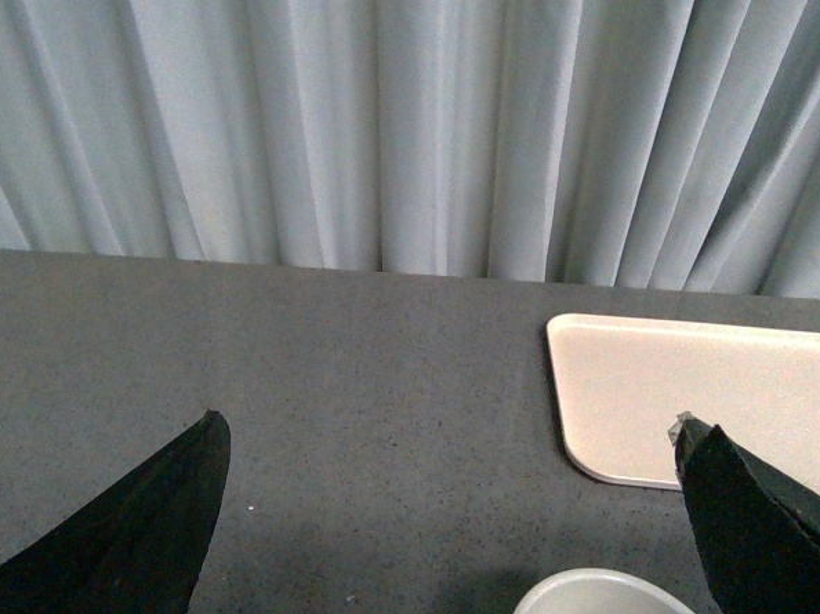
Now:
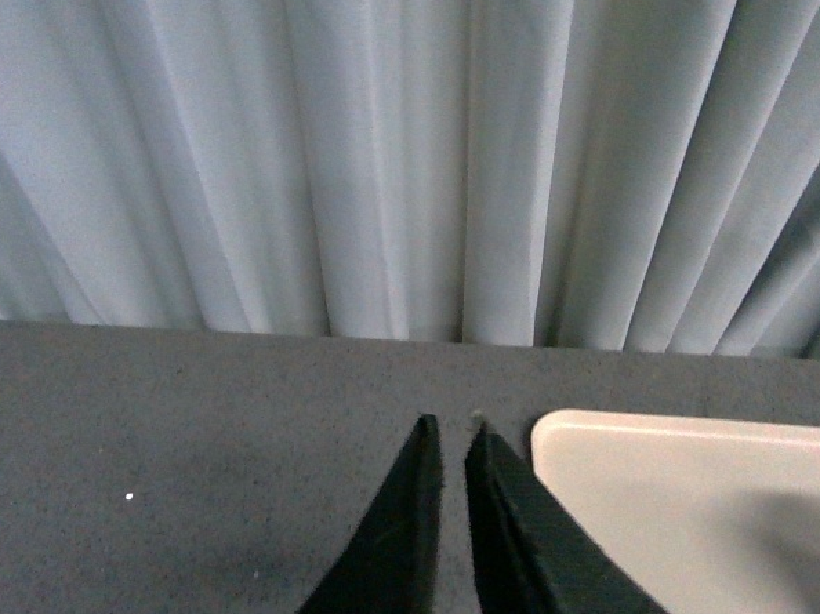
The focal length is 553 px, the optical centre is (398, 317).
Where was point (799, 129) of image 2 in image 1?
[735, 110]
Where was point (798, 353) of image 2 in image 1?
[748, 294]
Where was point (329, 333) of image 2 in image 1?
[383, 272]
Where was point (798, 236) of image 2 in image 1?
[740, 192]
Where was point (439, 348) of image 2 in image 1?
[473, 281]
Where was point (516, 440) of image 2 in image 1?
[534, 335]
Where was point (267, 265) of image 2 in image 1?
[340, 214]
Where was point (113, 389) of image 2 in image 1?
[224, 302]
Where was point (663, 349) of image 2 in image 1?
[645, 285]
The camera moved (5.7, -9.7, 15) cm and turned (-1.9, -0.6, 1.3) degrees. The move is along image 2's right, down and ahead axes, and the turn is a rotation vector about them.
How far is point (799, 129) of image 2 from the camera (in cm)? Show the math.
In image 1: (735, 110)
Lens distortion: small
With the camera's turn undone = (735, 110) rotated by (1.9, 0.6, -1.3) degrees = (742, 80)
Disparity in x = 742 - 799 = -57 px
Pixels from centre = 742 - 398 = 344 px
Depth = (focal length * move right - pixels from centre * move ahead) / disparity = (553 * 5.7 - 344 * 15) / (-57) = (3152.1 - 5160) / (-57) = -2007.9 / (-57) = 35.2 cm
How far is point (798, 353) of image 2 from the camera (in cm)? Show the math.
In image 1: (748, 294)
Lens distortion: small
With the camera's turn undone = (748, 294) rotated by (1.9, 0.6, -1.3) degrees = (756, 267)
Disparity in y = 267 - 353 = -86 px
Pixels from centre = 267 - 317 = -50 px
Depth = (focal length * move down - pixels from centre * move ahead) / disparity = (553 * (-9.7) - (-50) * 15) / (-86) = (-5364.1 - (-750)) / (-86) = -4614.1 / (-86) = 53.7 cm
